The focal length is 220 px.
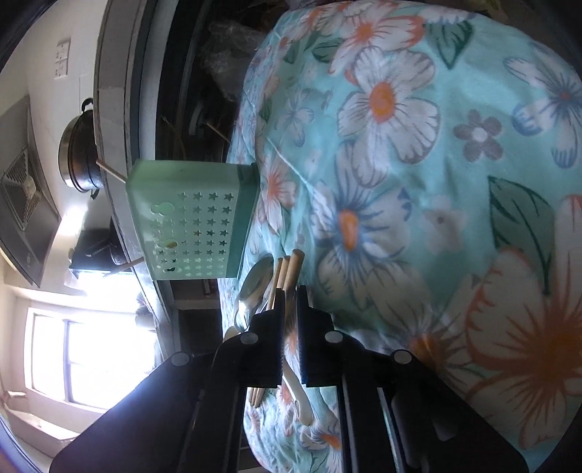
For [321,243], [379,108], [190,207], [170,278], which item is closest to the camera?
[379,108]

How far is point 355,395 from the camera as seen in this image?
0.161ft

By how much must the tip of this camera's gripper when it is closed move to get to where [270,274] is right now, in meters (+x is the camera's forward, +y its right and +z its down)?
(0.063, -0.017, -0.007)

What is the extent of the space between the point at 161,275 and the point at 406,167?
332 mm

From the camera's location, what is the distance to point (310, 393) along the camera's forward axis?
0.11 metres

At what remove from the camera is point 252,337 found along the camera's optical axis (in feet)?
0.25

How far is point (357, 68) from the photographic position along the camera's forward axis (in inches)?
3.56

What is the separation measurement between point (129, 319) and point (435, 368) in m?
2.01

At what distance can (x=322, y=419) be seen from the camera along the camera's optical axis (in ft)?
0.33

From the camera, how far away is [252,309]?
0.20 meters

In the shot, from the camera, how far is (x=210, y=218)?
24.2cm

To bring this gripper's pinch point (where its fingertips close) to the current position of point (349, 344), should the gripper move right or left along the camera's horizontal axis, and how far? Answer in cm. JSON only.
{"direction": "right", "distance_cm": 2.0}

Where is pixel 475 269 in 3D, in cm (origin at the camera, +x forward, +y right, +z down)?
(4.9, 5.6, 0.9)

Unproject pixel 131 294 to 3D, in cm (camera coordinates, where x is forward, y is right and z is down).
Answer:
(135.1, -118.7, 41.0)

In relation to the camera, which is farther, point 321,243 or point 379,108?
point 321,243

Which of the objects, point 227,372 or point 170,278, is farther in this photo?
point 170,278

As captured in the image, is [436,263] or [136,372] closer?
[436,263]

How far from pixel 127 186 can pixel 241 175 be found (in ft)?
0.41

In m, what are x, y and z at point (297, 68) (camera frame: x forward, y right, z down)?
(0.148, 0.008, -0.145)

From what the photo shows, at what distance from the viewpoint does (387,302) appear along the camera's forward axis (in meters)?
0.08

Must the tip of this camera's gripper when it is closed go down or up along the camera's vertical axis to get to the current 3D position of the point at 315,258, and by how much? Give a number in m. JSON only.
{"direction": "up", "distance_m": 0.027}

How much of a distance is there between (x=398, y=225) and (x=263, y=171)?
15.5 centimetres

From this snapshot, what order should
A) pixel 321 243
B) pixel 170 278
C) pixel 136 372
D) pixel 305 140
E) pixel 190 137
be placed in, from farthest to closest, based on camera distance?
pixel 136 372
pixel 190 137
pixel 170 278
pixel 305 140
pixel 321 243

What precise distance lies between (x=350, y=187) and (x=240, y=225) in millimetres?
181

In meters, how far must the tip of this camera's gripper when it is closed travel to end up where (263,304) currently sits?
0.06

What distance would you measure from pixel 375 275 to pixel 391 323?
0.068ft

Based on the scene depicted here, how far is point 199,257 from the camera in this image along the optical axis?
0.29 metres
